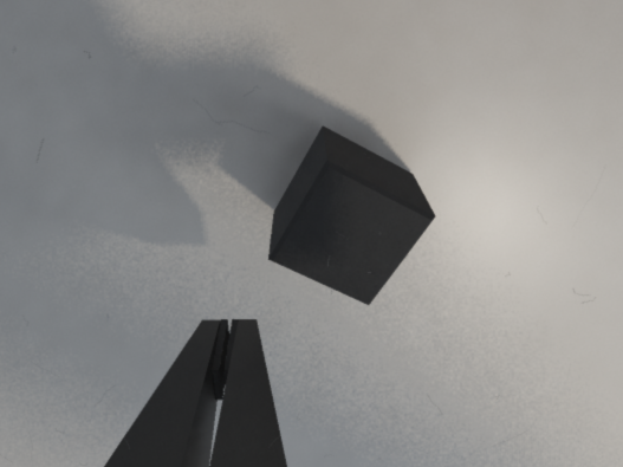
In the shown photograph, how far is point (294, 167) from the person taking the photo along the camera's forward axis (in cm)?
14.9

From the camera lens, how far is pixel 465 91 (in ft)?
0.46

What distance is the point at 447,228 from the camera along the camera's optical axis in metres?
0.16

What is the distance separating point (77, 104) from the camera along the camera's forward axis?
13.9 centimetres

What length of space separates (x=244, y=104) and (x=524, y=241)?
0.10 meters

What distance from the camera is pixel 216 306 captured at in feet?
0.57

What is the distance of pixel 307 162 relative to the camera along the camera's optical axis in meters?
0.14

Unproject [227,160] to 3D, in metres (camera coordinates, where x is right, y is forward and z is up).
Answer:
(-0.025, 0.147, 0.022)

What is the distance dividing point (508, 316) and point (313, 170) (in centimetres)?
9.7

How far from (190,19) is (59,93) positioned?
44 millimetres

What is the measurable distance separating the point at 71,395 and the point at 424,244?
150 millimetres

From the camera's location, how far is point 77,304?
172mm

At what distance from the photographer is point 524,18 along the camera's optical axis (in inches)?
5.15

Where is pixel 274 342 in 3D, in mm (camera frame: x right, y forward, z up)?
(-14, 181, -40)

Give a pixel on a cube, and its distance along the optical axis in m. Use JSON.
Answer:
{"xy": [348, 218], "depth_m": 0.122}
